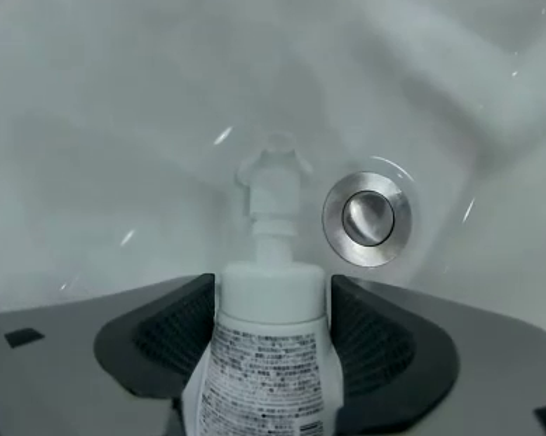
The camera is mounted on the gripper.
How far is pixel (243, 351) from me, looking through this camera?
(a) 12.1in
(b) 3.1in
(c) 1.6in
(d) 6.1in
b
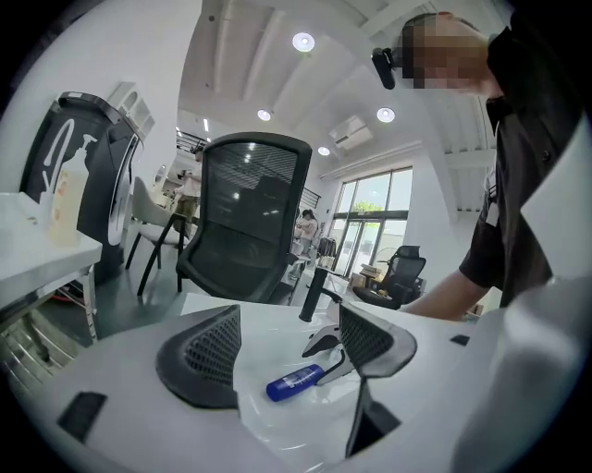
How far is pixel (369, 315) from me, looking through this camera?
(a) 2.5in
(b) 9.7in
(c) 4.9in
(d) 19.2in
a
